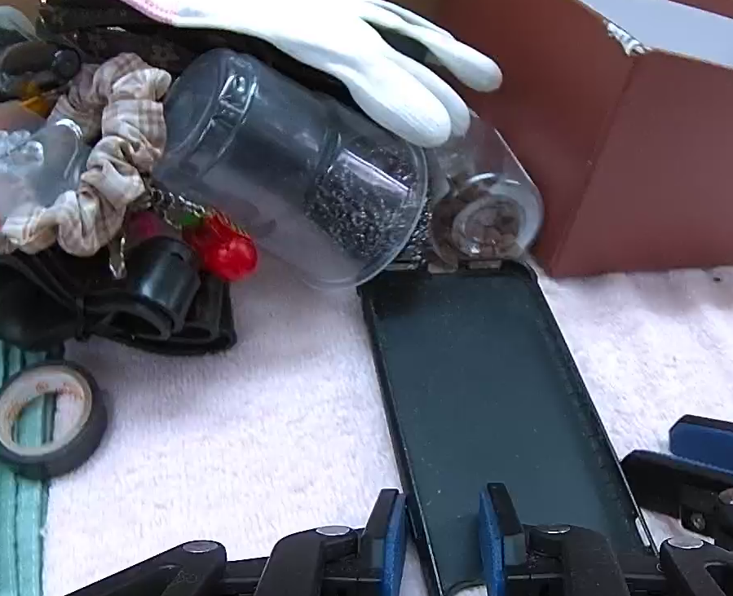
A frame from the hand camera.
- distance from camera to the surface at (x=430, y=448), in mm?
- 178 millimetres
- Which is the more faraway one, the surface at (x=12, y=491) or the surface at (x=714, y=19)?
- The surface at (x=714, y=19)
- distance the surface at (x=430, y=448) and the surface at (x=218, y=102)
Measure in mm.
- 119 millimetres
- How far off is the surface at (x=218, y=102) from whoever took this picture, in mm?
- 166 millimetres
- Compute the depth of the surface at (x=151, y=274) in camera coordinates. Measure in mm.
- 171 millimetres
